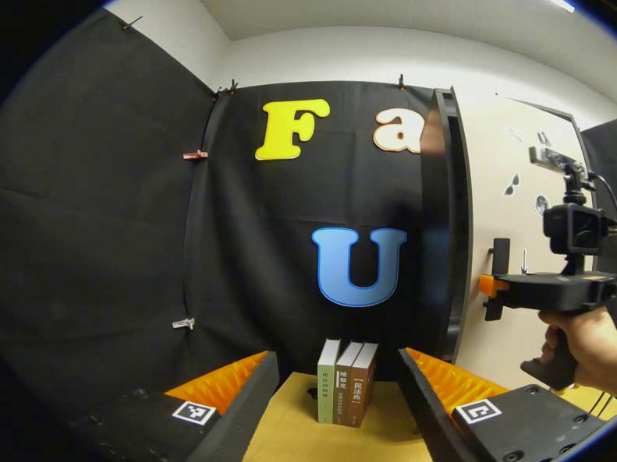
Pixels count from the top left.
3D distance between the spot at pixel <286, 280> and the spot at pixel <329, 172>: 47.3 centimeters.
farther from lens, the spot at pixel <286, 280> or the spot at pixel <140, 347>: The spot at pixel <286, 280>.
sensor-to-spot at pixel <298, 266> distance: 87.5 centimeters.
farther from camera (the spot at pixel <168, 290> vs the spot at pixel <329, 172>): The spot at pixel <329, 172>.
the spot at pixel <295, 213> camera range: 89.1 centimeters.
